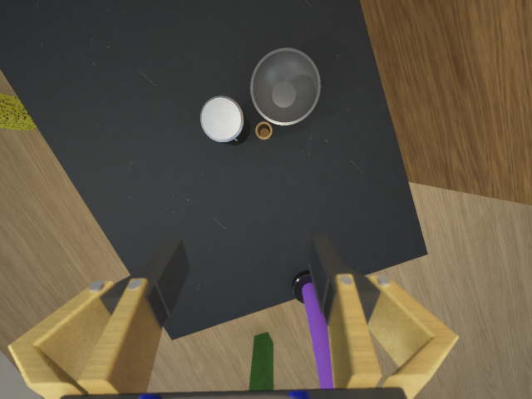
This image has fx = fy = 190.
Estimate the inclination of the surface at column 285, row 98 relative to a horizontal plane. 0°
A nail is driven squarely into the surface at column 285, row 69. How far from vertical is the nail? 38°
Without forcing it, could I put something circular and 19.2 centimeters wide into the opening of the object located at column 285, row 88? no
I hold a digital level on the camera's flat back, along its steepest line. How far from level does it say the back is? 13°
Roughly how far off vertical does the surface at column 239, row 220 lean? 90°
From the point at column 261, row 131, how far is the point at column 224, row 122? 12.1 centimeters
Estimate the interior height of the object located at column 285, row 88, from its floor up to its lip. 4.2 centimeters
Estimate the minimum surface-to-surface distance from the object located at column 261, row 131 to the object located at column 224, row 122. 1.6 centimeters
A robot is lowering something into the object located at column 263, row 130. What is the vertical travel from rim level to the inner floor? 4.7 centimeters
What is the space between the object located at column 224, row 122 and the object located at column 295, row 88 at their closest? 2.4 centimeters
